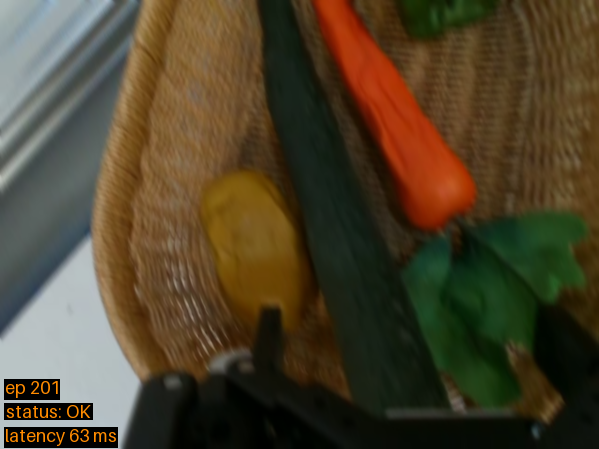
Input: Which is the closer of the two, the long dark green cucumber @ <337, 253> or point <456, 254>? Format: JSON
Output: {"value": "long dark green cucumber @ <337, 253>"}
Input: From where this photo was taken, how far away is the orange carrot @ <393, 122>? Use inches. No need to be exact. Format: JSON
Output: {"value_in": 12}
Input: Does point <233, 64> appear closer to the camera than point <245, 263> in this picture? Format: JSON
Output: {"value": false}
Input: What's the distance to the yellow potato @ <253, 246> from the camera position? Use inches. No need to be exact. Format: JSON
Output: {"value_in": 12}
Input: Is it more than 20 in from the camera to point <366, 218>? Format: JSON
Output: {"value": false}
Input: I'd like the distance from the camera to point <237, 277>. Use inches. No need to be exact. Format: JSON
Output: {"value_in": 12}
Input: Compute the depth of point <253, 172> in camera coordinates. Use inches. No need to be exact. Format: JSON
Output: {"value_in": 12}
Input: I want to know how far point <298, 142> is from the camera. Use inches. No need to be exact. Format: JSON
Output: {"value_in": 11}
